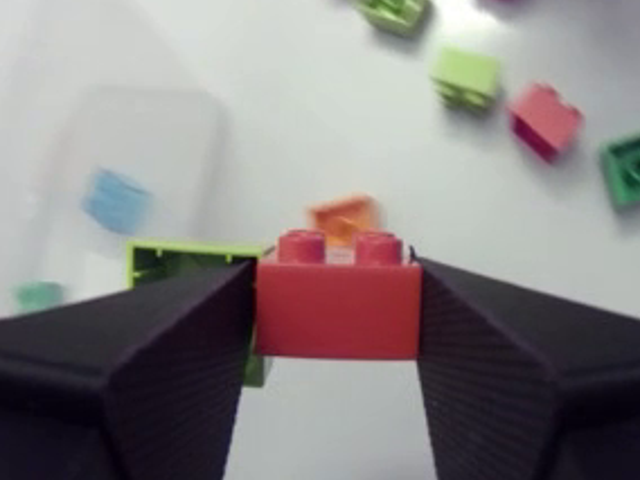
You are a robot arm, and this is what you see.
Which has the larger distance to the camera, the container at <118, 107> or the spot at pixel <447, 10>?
The spot at pixel <447, 10>

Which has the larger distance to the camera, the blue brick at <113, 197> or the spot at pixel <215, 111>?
The spot at pixel <215, 111>

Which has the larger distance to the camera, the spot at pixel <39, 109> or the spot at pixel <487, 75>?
The spot at pixel <487, 75>

